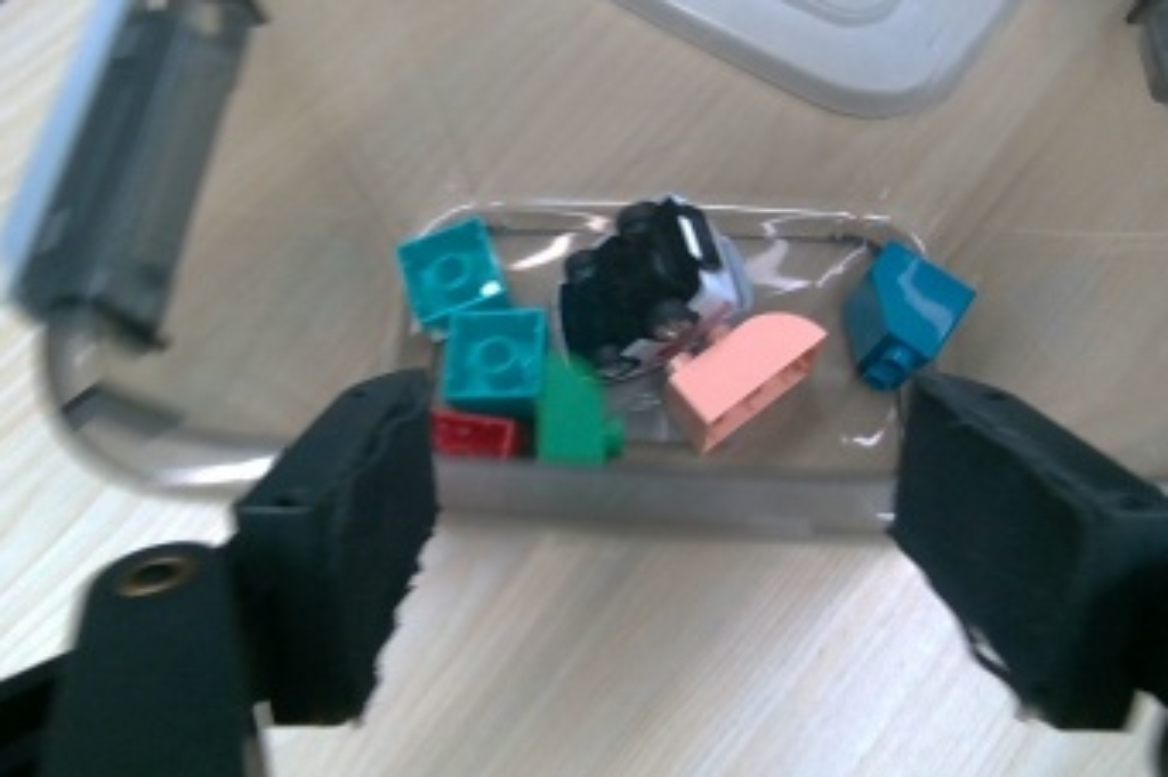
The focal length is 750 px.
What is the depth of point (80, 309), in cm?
14.3
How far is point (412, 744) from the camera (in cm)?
23.0
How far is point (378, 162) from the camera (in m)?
0.31
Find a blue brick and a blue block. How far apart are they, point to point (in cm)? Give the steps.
Blue brick: at (453, 278), depth ≈ 26.1 cm
Blue block: at (909, 306), depth ≈ 23.1 cm
Difference in the image plane ≈ 14.8 cm
Depth difference = 26.1 - 23.1 = 3.0 cm
Total distance = √(difference in the image plane² + depth difference²) = √(14.8² + 3.0²) = 15.1 cm
